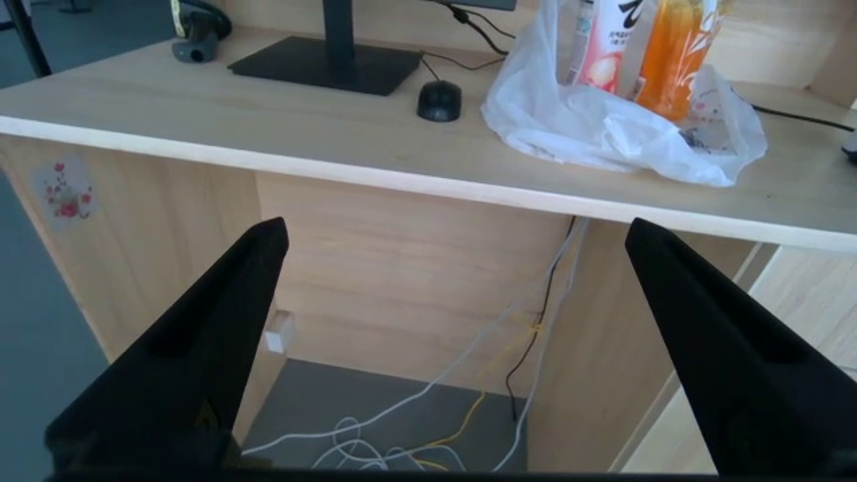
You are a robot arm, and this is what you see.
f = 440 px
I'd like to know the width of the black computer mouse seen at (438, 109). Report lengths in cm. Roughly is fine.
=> 5 cm
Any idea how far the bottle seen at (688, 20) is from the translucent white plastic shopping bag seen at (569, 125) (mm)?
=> 192 mm
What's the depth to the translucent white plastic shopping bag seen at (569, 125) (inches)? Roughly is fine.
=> 17 in
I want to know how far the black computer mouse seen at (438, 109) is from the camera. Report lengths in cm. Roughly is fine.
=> 51 cm
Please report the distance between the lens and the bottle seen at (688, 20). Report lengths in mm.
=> 468 mm
